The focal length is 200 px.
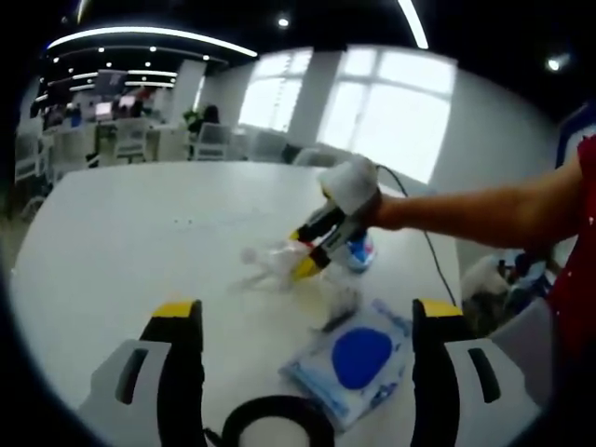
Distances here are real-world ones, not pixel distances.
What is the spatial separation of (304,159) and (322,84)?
2059 millimetres

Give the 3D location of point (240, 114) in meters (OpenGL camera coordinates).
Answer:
(-1.538, 2.459, -3.999)

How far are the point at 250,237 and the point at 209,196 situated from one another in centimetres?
22.8

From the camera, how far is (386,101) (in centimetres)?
213.3

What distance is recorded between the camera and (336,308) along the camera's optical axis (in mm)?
245

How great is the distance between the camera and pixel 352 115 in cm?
249.1

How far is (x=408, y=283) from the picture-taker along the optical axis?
1.339ft

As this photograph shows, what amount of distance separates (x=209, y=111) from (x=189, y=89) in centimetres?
282.5

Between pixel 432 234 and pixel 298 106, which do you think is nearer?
pixel 432 234

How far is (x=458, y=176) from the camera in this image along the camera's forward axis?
1.76 metres

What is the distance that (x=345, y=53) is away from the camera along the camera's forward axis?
227.1 cm

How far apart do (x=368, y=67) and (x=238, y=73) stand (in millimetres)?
3472

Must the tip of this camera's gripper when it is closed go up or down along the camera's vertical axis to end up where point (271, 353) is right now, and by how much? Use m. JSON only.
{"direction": "down", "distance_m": 0.111}

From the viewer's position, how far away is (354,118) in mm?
2489

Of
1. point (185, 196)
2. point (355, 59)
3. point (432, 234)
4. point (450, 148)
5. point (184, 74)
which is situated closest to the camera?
point (185, 196)

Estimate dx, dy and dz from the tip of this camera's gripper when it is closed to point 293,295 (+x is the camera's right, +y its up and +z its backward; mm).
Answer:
(-17, -72, -176)

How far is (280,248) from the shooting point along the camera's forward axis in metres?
0.29

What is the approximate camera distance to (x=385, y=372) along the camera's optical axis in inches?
7.44

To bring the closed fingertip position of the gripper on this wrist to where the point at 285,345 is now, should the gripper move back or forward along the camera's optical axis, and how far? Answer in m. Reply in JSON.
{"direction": "forward", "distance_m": 0.088}

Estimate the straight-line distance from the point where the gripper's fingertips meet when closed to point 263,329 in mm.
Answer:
148

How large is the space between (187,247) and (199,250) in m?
0.03

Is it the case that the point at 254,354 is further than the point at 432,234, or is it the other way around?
the point at 432,234

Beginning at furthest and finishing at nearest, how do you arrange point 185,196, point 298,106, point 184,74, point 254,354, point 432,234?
point 184,74, point 298,106, point 432,234, point 185,196, point 254,354

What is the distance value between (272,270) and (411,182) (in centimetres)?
237.8

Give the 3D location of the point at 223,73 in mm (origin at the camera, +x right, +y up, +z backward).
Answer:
(-2421, 4239, -4215)

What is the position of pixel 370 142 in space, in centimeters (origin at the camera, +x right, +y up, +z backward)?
(85.7, 102.2, -242.9)

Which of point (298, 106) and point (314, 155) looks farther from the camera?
point (298, 106)
